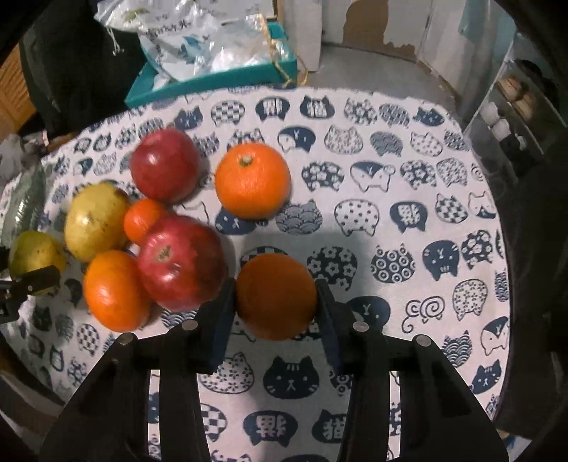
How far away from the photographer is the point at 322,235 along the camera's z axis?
18.2 cm

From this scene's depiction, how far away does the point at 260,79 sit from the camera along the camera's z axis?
328mm

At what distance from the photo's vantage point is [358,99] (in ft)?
0.703

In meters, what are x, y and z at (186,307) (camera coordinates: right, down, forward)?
(-0.058, 0.052, 0.131)

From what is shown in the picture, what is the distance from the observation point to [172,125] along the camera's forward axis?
0.751 ft

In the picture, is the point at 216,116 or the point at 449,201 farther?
the point at 216,116

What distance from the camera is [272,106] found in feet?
0.726

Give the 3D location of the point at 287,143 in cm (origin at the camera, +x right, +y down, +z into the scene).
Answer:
(1.3, -9.0, 21.6)

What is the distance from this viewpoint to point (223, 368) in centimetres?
13.7

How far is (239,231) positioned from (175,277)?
80 millimetres

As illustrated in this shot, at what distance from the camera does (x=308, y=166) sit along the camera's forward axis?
0.679ft

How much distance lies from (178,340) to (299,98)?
25.0cm

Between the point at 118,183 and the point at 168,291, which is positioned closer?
the point at 168,291

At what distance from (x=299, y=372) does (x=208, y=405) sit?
2.96 inches

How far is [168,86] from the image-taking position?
0.305m

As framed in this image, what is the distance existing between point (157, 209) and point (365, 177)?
193 millimetres

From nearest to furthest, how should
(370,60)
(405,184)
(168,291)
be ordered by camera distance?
(168,291) → (405,184) → (370,60)

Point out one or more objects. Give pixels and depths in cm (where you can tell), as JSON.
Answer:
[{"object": "wall", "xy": [373, 21]}, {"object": "cat-print tablecloth", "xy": [390, 170], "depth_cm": 19.5}]
